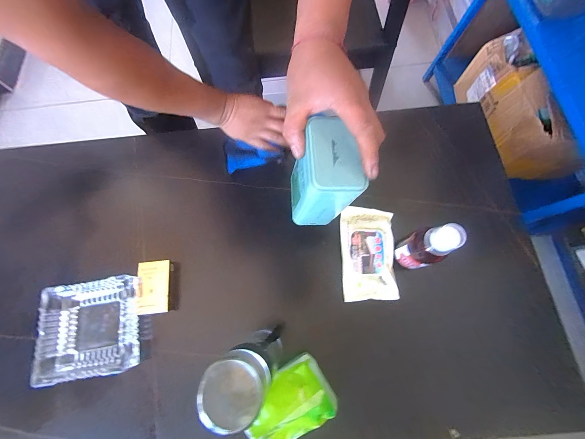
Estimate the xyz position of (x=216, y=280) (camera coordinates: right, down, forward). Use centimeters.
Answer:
(-23.1, 18.7, 75.5)

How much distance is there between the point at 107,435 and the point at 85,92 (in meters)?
1.561

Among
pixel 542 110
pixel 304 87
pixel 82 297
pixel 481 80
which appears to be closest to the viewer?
pixel 304 87

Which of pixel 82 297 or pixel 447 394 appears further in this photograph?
pixel 447 394

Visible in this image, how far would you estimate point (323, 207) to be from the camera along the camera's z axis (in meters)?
0.302

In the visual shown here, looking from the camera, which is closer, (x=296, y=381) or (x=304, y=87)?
(x=304, y=87)

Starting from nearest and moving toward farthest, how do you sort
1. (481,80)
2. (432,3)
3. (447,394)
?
1. (447,394)
2. (481,80)
3. (432,3)

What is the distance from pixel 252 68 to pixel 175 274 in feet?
1.630

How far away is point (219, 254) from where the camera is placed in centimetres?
77.6

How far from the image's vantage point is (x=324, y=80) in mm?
244

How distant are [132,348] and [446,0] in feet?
5.438

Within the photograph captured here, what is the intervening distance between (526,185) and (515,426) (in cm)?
78.9

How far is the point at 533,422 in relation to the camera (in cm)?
41.7

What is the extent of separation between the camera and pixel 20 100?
118.6 cm

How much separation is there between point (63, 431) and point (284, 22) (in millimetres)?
899

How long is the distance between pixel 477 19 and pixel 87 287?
4.491 feet

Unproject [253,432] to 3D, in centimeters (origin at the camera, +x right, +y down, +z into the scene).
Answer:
(-5.1, 28.3, 32.8)

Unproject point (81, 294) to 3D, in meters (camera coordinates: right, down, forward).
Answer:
(-0.375, 0.133, 0.438)

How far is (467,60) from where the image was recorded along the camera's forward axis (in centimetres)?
91.5

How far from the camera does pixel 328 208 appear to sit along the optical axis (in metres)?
0.304

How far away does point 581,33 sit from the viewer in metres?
0.738

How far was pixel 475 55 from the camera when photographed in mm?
869

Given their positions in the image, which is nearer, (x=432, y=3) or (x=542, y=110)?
(x=542, y=110)
